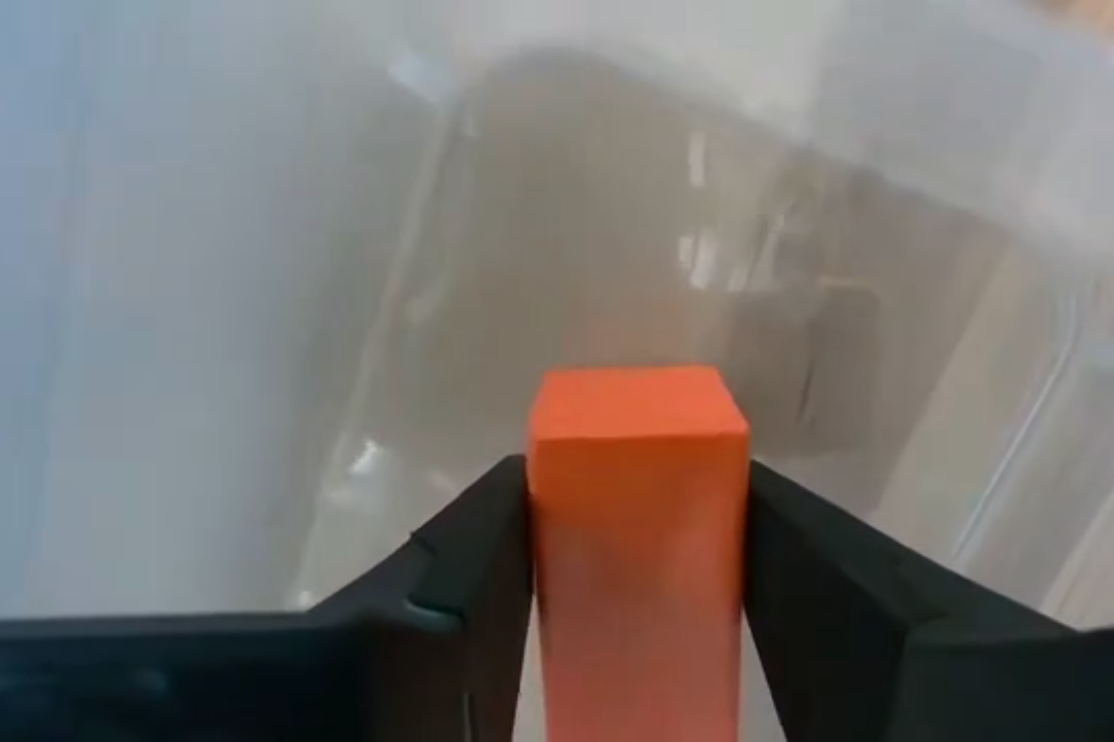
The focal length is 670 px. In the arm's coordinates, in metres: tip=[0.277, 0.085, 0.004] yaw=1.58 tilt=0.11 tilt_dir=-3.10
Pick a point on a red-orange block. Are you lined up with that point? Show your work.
Red-orange block: pixel (636, 431)
Spot straight below the gripper: (652, 493)
Gap right in the image: about -0.004 m
Gap up in the image: about 0.017 m
Image right, in the arm's axes = (cos(yaw), sin(yaw)) = (cos(1.58), sin(1.58)) = (-0.009, 1.000)
Image up, in the arm's axes = (-sin(yaw), cos(yaw)) = (-1.000, -0.009)
Move = gap right * image right + gap up * image up = -0.004 * (-0.009, 1.000) + 0.017 * (-1.000, -0.009) = (-0.017, -0.004) m
New position = tip + move = (0.277, 0.085) + (-0.017, -0.004) = (0.260, 0.081) m
Length of the move = sqrt((-0.017)^2 + (-0.004)^2) = 0.017 m
Lined up (within 0.02 m)? 0.017 < 0.02, so yes
